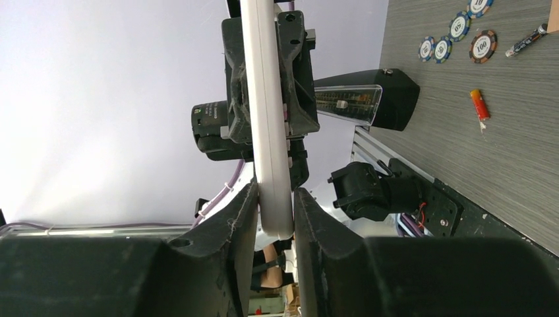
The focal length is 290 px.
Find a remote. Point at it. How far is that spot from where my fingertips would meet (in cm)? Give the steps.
Where the fingertips would meet: pixel (275, 191), depth ≈ 14.9 cm
Remote: pixel (267, 99), depth ≈ 13.6 cm
Ahead = object depth - fingertip depth = 13.6 - 14.9 = -1.3 cm
Right of the fingertips ≈ -0.3 cm
Down from the fingertips ≈ -4.5 cm
Straight-line distance = √(ahead² + right² + down²) = √((-1.3)² + (-0.3)² + (-4.5)²) = 4.7 cm
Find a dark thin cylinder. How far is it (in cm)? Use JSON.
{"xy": [525, 40], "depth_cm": 30.0}
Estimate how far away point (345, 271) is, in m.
0.046
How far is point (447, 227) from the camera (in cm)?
41.5
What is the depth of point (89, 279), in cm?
3.1
